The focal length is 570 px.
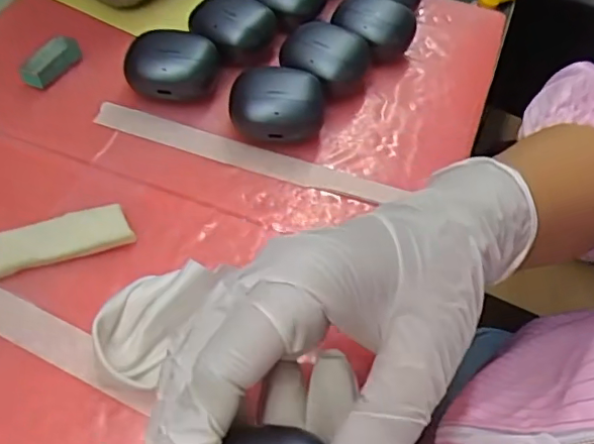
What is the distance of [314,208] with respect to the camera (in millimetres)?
314

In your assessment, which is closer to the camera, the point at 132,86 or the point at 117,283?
the point at 117,283

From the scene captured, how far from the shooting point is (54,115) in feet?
1.127

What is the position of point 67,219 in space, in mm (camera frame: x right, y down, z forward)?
(-118, -1, 292)

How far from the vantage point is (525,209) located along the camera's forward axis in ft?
0.743

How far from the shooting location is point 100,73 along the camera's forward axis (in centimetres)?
37.5

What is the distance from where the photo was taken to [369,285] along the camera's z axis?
17.6 cm

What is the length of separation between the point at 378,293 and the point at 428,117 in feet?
0.722

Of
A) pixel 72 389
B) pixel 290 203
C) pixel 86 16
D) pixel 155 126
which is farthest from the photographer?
pixel 86 16

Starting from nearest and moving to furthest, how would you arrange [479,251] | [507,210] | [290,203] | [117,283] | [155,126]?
[479,251]
[507,210]
[117,283]
[290,203]
[155,126]

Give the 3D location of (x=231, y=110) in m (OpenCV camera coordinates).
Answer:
(-0.039, -0.067, 0.339)

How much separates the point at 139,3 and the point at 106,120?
0.373ft

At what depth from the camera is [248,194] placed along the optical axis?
1.048 feet

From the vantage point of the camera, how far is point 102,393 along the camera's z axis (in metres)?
0.249

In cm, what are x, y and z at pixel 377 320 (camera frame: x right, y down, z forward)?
(2.5, 3.1, 17.9)

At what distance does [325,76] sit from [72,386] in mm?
228

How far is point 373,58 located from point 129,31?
173 millimetres

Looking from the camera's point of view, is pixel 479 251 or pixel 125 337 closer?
pixel 479 251

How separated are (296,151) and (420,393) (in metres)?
0.200

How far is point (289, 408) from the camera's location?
0.195m

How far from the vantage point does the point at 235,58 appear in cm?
37.0

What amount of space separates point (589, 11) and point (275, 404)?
128.4 cm
